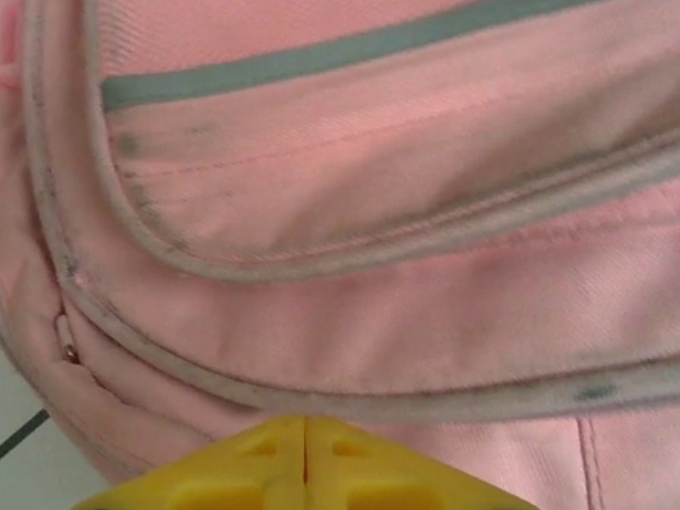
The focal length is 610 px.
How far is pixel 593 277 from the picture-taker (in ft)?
0.411

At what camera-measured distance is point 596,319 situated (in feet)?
0.400

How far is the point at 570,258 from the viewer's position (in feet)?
0.420

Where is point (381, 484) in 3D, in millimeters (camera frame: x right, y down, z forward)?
(5, 27, 73)

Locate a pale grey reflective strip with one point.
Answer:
(414,28)

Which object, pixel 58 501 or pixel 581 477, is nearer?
pixel 581 477

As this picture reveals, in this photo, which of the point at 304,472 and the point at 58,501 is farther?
the point at 58,501

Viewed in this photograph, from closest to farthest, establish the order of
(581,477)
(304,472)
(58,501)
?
(304,472)
(581,477)
(58,501)

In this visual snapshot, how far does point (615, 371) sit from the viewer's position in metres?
0.118

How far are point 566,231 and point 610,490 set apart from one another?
56mm

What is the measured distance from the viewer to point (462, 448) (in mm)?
133

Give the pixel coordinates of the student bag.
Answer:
[414,164]

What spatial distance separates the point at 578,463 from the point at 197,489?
0.306ft

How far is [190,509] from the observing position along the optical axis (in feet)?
0.236

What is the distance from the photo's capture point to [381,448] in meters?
0.082

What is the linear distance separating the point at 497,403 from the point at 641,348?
28 millimetres

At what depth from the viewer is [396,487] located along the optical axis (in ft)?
0.241

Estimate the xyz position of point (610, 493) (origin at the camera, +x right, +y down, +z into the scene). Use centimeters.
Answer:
(5.7, 5.0, 13.4)
